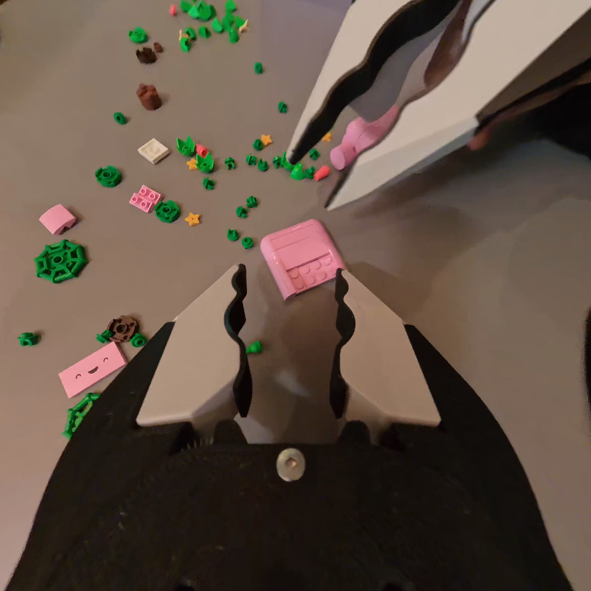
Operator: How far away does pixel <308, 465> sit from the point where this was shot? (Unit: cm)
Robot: Roughly 5.1 centimetres.
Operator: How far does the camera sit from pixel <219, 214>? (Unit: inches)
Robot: Roughly 7.1 inches.
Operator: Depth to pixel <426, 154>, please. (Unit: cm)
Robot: Roughly 10.1 centimetres.
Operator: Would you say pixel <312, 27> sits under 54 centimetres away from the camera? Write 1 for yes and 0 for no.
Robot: 1
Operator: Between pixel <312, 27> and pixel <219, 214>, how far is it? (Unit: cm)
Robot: Roughly 24.0 centimetres.
